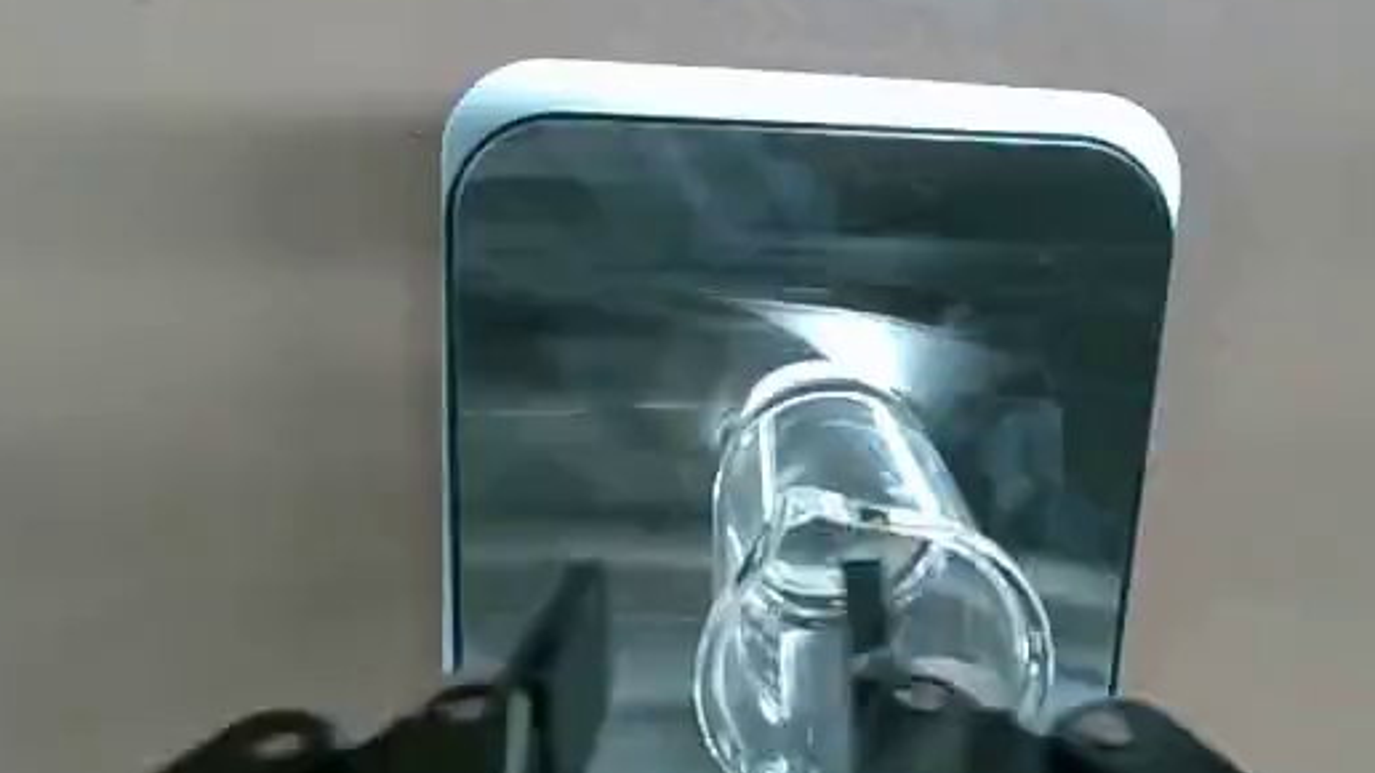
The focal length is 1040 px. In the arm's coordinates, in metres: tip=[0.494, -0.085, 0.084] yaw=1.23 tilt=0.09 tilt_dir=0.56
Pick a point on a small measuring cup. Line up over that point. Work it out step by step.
Small measuring cup: at (790, 646)
Going straight down, the gripper lands at: (730, 592)
Gap right in the image: about 0.008 m
Gap up in the image: about -0.005 m
Image right, in the arm's axes = (cos(yaw), sin(yaw)) = (cos(1.23), sin(1.23)) = (0.334, 0.942)
Image up, in the arm's axes = (-sin(yaw), cos(yaw)) = (-0.942, 0.334)
Move = gap right * image right + gap up * image up = 0.008 * (0.334, 0.942) + (-0.005) * (-0.942, 0.334) = (0.007, 0.006) m
New position = tip + move = (0.494, -0.085) + (0.007, 0.006) = (0.501, -0.079) m
Length of the move = sqrt(0.007^2 + 0.006^2) = 0.009 m
Lined up before moving (within 0.02 m)? 0.009 < 0.02, so yes
